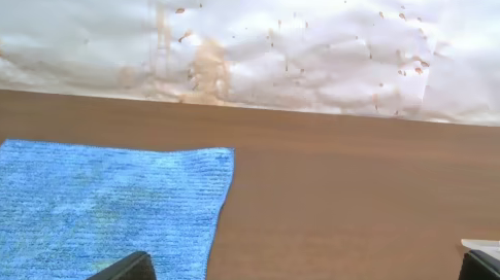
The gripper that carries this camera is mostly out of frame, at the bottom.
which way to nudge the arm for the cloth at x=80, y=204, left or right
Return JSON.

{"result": "left"}

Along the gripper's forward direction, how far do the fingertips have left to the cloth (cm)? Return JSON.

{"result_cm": 19.8}

